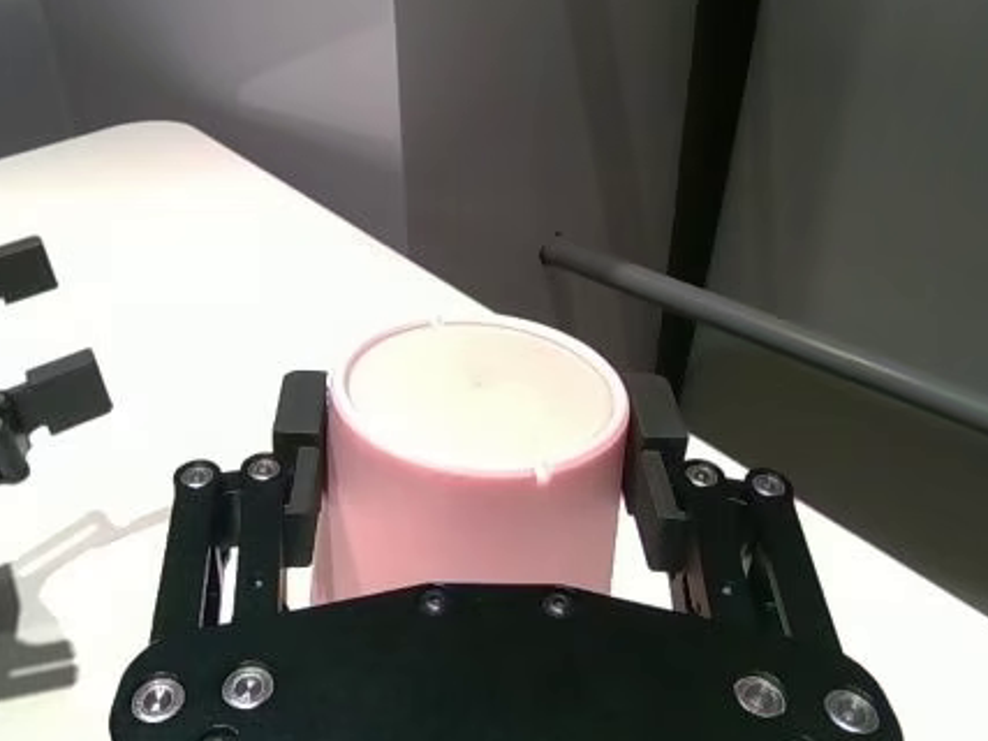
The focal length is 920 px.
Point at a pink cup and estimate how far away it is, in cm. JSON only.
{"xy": [477, 427], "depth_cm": 16.4}
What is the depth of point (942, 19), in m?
0.66
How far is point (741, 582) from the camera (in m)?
0.14
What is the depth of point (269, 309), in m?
0.49
